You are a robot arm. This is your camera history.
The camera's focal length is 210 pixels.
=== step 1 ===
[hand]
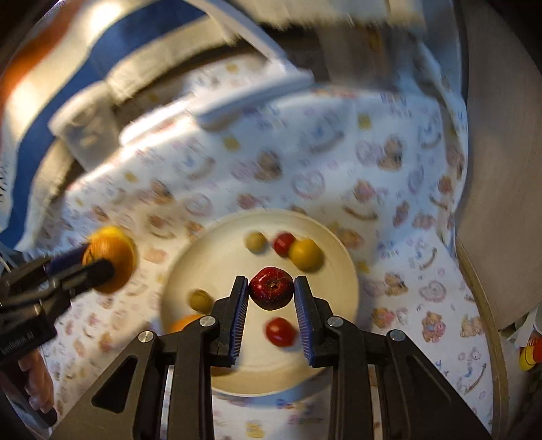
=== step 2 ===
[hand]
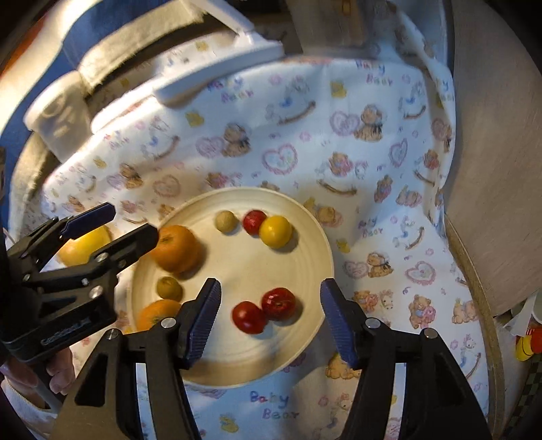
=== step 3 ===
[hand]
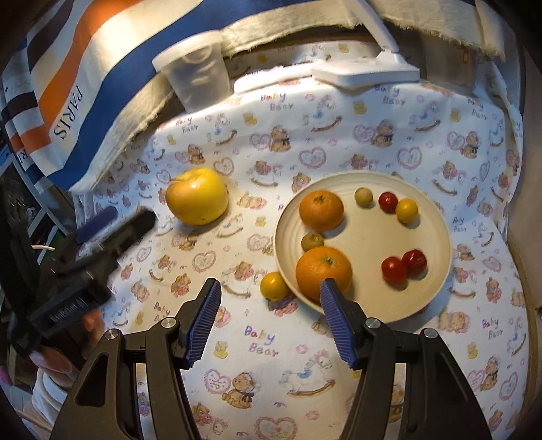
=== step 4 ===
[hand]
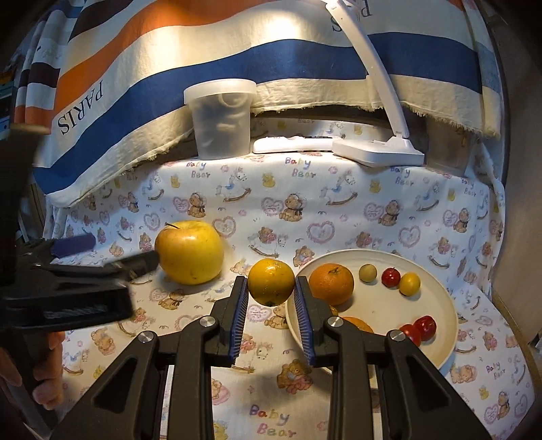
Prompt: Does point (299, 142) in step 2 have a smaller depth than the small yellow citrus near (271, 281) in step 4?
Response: No

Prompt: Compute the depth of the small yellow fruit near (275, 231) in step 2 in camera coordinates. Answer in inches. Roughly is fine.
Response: 7 inches

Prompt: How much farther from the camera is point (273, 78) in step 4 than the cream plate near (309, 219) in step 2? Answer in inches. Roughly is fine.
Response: 2 inches

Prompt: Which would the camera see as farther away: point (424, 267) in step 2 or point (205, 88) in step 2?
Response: Point (424, 267) in step 2

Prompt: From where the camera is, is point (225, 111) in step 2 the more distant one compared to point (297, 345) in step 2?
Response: Yes

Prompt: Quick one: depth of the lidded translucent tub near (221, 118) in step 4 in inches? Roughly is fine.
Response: 9 inches

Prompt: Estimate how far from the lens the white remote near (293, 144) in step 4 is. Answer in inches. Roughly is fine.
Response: 11 inches

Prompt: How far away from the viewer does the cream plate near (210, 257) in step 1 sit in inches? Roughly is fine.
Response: 9 inches

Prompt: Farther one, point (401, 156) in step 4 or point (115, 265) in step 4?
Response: Point (401, 156) in step 4

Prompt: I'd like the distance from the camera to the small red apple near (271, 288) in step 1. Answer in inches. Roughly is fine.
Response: 4 inches

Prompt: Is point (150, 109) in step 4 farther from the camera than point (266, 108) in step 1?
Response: Yes

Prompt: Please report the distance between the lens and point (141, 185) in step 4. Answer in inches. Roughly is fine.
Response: 11 inches

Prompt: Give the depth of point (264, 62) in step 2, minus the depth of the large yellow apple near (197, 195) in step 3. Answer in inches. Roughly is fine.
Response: -5 inches

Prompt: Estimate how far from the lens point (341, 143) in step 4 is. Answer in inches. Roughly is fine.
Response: 9 inches

